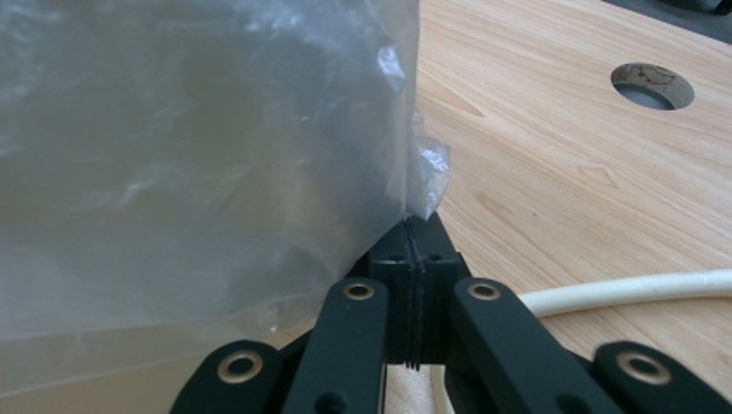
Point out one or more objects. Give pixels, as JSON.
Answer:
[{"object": "white cable", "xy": [622, 288]}, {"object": "film", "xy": [259, 147]}]

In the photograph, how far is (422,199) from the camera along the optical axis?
105mm

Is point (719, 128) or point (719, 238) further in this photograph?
point (719, 128)

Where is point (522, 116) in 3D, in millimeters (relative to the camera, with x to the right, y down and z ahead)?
(98, -56, 232)

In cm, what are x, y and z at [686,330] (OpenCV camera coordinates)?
(13.4, 5.2, 15.6)

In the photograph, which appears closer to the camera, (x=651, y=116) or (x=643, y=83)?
(x=651, y=116)

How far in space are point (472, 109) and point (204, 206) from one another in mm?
193

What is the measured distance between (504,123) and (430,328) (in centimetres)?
18.2

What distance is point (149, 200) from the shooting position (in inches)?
3.44

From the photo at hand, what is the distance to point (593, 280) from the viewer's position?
6.68 inches

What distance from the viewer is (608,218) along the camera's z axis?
0.188m

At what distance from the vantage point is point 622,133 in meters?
0.222

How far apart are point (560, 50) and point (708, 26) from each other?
5.079ft

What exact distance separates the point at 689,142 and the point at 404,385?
217 millimetres

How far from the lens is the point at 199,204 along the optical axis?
88 mm

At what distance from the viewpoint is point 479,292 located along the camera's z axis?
7.2cm

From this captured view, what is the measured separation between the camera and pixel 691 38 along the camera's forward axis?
27.7cm

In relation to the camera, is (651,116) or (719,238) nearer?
(719,238)
